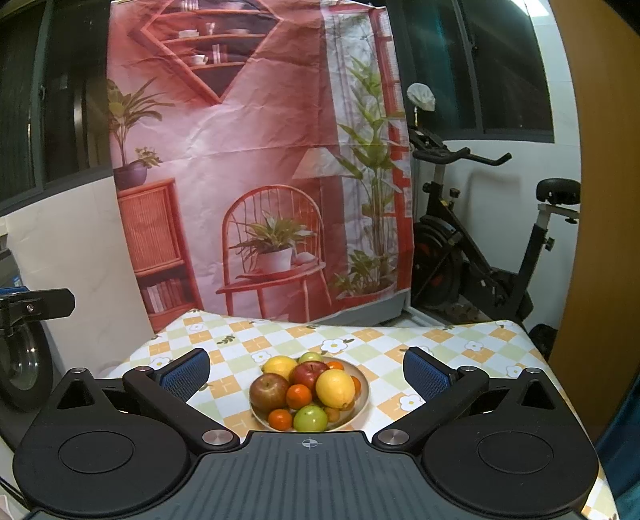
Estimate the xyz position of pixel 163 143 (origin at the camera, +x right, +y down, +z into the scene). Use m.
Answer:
(-0.480, -0.455, 0.841)

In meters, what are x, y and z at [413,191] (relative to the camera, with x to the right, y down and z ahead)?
(0.553, -0.455, 1.434)

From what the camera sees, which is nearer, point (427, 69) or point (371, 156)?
point (371, 156)

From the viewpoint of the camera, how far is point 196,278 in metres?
1.031

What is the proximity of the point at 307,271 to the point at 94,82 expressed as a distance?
149.7cm

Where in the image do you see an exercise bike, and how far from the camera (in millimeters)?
(488, 283), 993 millimeters

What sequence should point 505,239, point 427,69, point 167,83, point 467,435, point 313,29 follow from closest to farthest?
1. point 467,435
2. point 167,83
3. point 313,29
4. point 505,239
5. point 427,69

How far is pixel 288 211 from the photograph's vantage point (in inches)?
44.08

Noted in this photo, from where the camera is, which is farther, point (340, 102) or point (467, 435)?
point (340, 102)

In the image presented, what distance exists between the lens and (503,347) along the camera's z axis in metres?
0.514

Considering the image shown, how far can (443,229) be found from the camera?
4.381ft

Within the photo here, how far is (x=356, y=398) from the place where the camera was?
1.489 feet

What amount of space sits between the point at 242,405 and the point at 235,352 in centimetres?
17.7

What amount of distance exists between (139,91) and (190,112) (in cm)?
21.1

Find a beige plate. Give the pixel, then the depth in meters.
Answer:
[362, 400], 0.439 meters

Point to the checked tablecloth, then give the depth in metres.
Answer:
[360,344], 0.621 metres

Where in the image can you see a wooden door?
[600, 200]

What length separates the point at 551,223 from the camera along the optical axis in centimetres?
102.0

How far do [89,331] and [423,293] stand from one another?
174.5cm

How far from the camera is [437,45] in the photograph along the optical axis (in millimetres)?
1359

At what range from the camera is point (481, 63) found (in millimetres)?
1124

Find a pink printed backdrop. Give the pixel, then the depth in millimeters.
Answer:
(260, 160), 1013 millimeters
